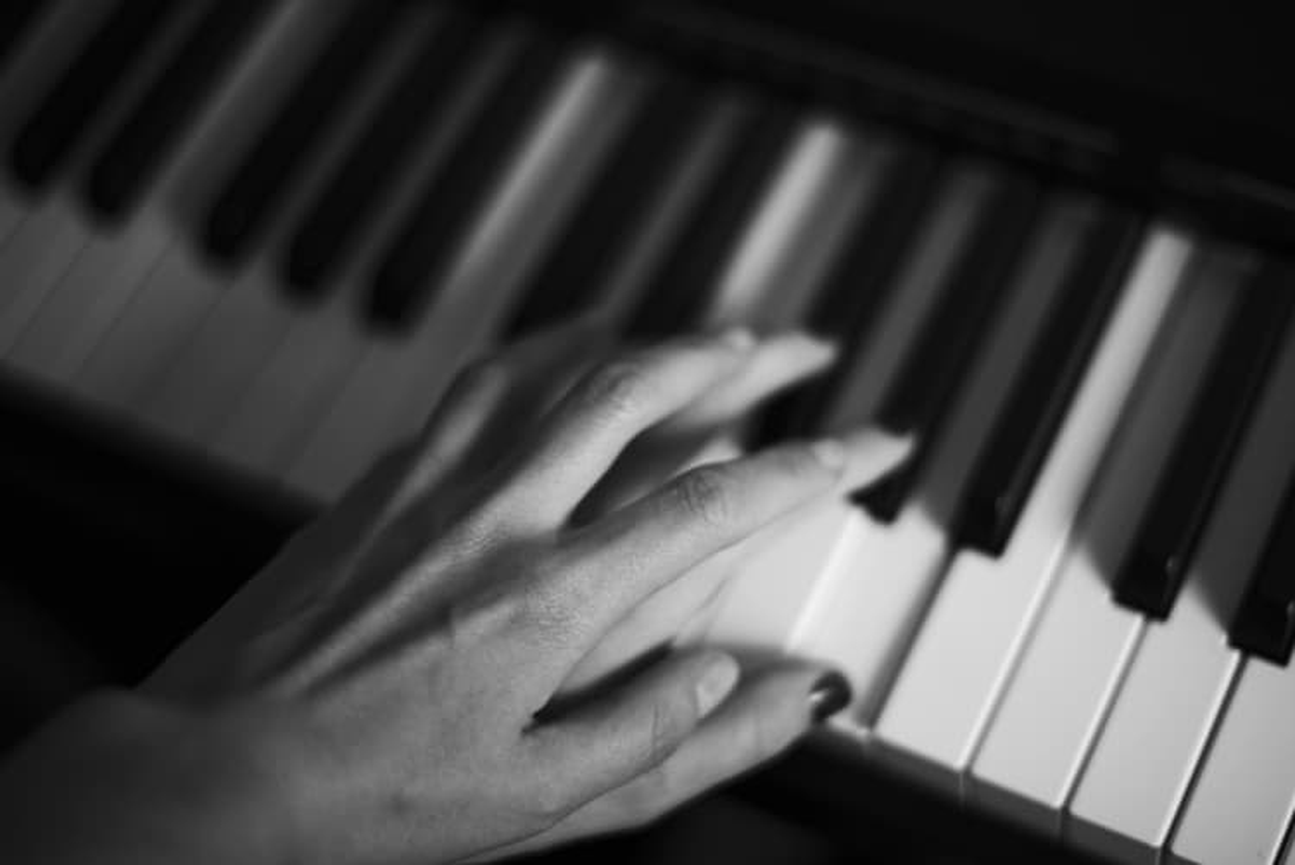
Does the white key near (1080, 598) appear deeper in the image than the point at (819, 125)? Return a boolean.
False

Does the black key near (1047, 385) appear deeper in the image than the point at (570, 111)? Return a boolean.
False

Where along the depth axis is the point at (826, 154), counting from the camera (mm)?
About 519 millimetres

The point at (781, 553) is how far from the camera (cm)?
About 46.6 centimetres

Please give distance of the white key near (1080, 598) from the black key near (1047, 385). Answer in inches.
About 2.1 inches

